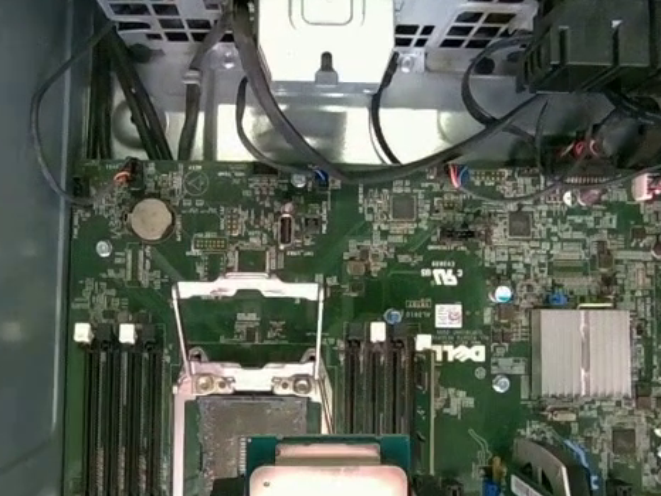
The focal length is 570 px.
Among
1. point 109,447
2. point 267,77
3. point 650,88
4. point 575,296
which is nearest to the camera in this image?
point 267,77

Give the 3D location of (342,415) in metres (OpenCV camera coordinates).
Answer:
(0.006, 0.081, 0.269)

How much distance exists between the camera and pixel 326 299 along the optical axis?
274 mm

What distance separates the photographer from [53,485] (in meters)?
0.250

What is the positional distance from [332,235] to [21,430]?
6.38 inches

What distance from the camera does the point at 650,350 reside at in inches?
11.21

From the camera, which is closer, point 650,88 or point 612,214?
point 650,88

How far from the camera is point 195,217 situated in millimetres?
273

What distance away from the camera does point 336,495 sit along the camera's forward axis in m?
0.145

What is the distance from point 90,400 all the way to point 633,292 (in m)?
0.271

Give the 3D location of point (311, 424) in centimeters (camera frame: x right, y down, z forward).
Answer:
(-0.9, 8.4, 26.5)

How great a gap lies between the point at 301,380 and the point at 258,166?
0.105 m

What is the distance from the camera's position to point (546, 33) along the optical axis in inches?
8.81

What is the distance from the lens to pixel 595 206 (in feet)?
0.948

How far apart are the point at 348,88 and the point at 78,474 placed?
0.702ft

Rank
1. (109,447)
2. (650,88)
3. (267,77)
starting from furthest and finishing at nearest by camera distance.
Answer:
(109,447)
(650,88)
(267,77)

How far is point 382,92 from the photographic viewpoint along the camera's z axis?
0.292 meters

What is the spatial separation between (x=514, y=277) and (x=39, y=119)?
0.232 m

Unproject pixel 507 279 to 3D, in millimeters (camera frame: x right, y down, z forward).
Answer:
(86, 16, 282)

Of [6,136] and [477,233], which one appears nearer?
[6,136]

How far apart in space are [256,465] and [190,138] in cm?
18.9

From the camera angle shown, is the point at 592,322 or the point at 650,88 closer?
the point at 650,88

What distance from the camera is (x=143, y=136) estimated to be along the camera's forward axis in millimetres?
283
